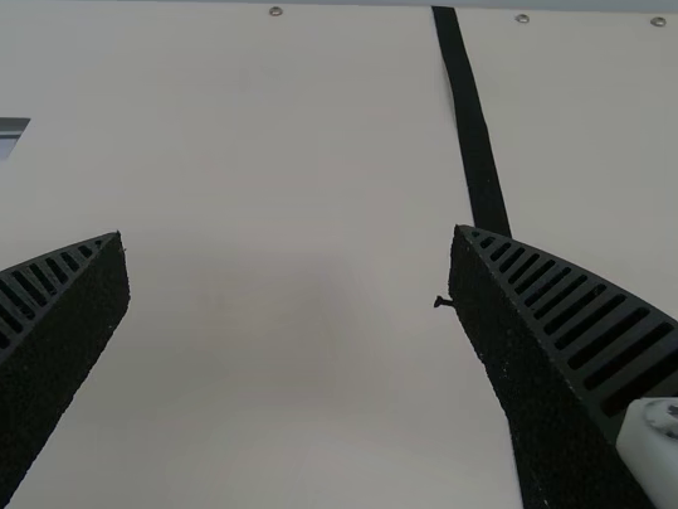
the spot at pixel (323, 299) camera range (centimeters) = 31.7
camera-to-spot at pixel (151, 92) distance (centimeters) = 43.6
estimated 3D distance, the spot at pixel (323, 299) to the spot at pixel (551, 132) (centimeters) = 25.2
camera range to the spot at pixel (126, 170) (centimeters) = 37.8
farther from camera (the spot at pixel (633, 246) vs the spot at pixel (551, 132)) = spot at pixel (551, 132)
